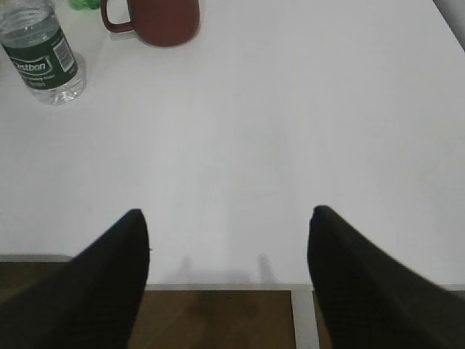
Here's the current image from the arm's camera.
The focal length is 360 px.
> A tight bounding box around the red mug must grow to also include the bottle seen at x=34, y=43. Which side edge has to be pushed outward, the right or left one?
left
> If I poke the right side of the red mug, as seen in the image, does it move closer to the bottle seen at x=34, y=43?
yes
